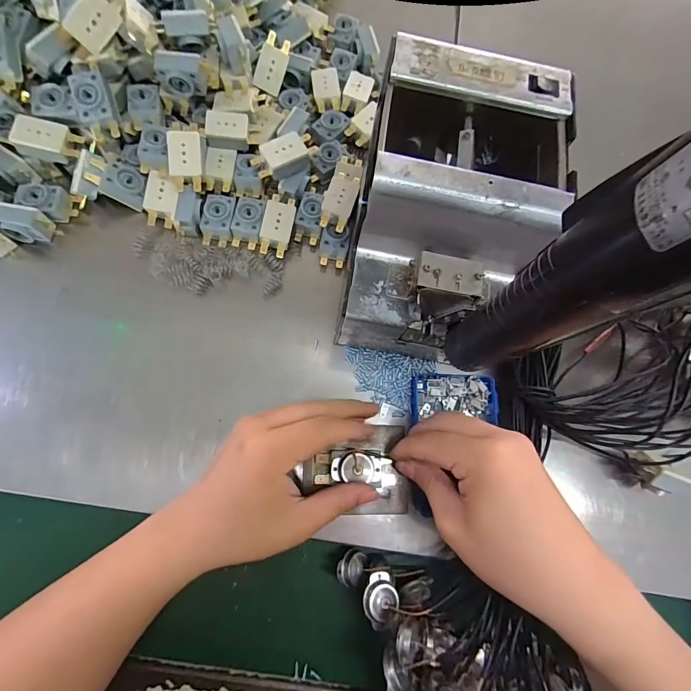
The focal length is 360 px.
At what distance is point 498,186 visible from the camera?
0.687 feet

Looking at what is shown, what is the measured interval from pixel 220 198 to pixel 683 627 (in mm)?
566

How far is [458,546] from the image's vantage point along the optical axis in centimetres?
21.7

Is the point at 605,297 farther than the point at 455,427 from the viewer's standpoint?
No

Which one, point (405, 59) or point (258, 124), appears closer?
point (405, 59)

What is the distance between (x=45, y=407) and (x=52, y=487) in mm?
62

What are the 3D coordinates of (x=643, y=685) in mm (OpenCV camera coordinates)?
(153, 174, 186)

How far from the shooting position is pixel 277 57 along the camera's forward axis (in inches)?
14.00

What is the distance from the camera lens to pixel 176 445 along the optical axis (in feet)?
0.952

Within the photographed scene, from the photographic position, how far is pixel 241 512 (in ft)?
0.725

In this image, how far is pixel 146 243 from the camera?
1.078ft

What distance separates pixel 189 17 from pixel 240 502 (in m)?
0.403

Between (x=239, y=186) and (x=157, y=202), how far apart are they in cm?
7.4

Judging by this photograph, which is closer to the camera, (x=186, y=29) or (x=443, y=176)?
(x=443, y=176)

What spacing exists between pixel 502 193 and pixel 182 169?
0.862ft

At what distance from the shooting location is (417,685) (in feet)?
0.839

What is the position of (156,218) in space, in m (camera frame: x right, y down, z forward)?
(-0.172, -0.116, 0.329)

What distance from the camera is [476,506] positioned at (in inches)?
8.06

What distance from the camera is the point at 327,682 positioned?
0.278m

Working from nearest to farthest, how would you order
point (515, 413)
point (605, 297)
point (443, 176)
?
point (605, 297)
point (443, 176)
point (515, 413)

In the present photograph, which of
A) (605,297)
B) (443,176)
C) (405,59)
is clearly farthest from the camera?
(405,59)

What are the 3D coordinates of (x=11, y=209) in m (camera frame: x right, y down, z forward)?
(-0.282, -0.115, 0.305)

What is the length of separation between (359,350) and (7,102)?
0.356 metres
